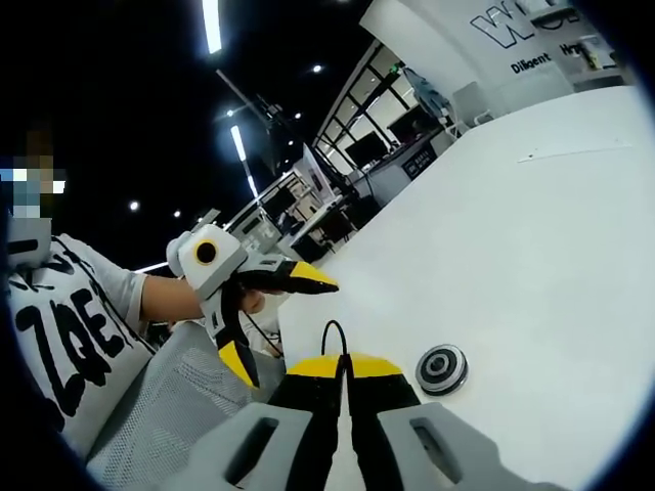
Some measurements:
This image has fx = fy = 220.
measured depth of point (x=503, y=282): 17.2 centimeters
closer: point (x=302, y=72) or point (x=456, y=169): Point (x=456, y=169)
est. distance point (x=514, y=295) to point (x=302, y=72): 372.9 centimeters
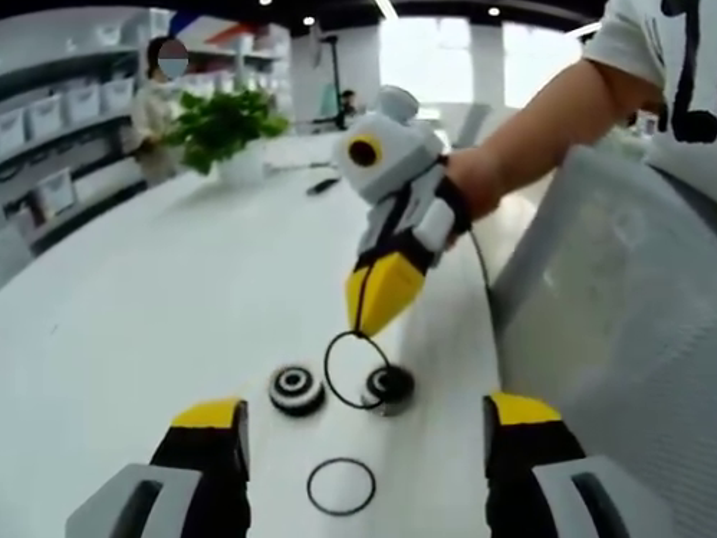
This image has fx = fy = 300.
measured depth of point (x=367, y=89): 434.2 centimeters
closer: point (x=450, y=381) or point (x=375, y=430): Point (x=375, y=430)
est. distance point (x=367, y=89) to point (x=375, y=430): 512.2 centimeters
